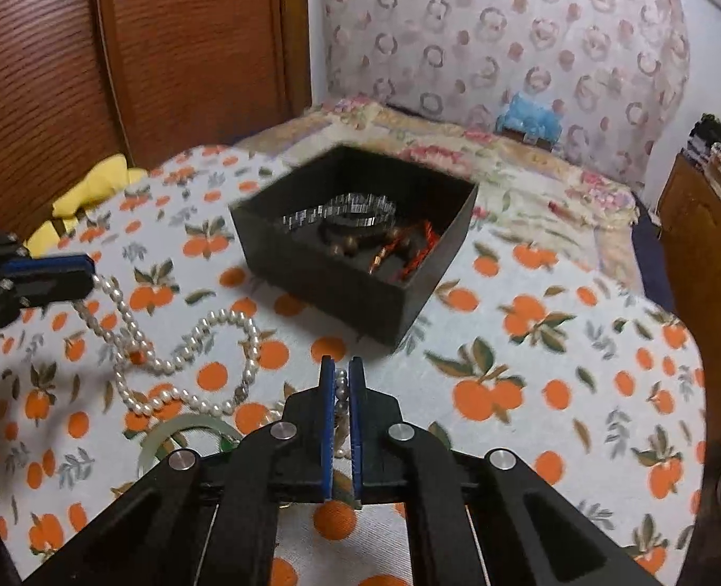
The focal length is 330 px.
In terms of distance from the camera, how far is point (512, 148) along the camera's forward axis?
1097mm

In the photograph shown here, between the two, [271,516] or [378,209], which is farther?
[378,209]

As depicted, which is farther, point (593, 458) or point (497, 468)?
point (593, 458)

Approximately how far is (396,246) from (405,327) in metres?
0.079

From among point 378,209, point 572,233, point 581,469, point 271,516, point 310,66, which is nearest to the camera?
point 271,516

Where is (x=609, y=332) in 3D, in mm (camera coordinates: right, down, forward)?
(199, 32, 201)

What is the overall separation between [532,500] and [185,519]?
0.077 m

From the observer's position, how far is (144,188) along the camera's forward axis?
0.339 m

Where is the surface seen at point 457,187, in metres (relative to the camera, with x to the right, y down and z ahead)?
(0.075, -0.080, 0.232)

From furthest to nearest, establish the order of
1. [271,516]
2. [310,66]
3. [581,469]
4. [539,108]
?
[310,66] > [539,108] > [581,469] > [271,516]

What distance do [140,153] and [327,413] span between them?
100.6cm

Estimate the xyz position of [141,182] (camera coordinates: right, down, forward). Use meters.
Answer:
(-0.300, -0.152, 0.354)

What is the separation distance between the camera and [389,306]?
16.8cm

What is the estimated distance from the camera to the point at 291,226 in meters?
0.255

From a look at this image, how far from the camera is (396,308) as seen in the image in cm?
16.6

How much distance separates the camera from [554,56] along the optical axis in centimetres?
121.5

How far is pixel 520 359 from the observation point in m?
0.191

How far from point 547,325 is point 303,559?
0.214 meters

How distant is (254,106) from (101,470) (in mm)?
1281

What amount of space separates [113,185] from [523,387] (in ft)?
2.463

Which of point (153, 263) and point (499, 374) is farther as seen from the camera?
point (153, 263)

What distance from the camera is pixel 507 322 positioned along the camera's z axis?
0.690ft

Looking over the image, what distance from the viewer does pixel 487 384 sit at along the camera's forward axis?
180 mm
